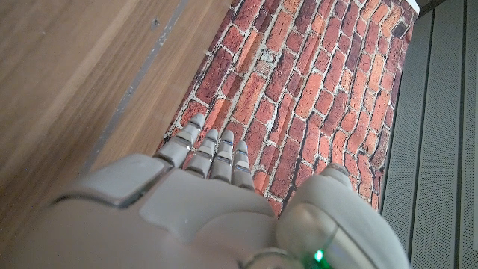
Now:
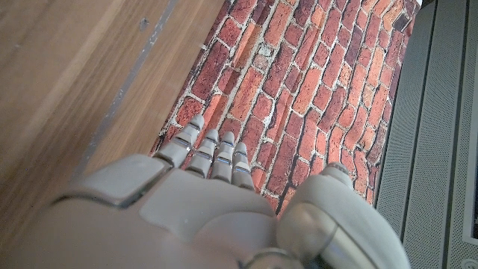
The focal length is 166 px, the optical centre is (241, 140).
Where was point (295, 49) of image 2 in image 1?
[296, 55]
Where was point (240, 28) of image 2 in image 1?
[243, 36]
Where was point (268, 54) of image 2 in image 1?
[270, 60]
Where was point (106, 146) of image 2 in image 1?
[114, 142]
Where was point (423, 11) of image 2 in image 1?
[421, 19]
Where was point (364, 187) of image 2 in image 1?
[369, 191]
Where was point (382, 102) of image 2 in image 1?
[384, 107]
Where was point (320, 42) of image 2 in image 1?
[321, 48]
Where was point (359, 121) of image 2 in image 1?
[362, 125]
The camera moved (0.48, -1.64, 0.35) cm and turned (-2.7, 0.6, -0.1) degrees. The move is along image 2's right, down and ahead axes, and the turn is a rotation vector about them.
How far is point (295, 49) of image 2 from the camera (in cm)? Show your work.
Match in image 1: (296, 55)
Lens distortion: small, but non-square pixels can throw off triangulation
Depth ≈ 62.4 cm
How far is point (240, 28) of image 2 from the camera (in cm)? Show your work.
Match in image 1: (243, 36)
Lens distortion: small, but non-square pixels can throw off triangulation
Depth ≈ 57.4 cm
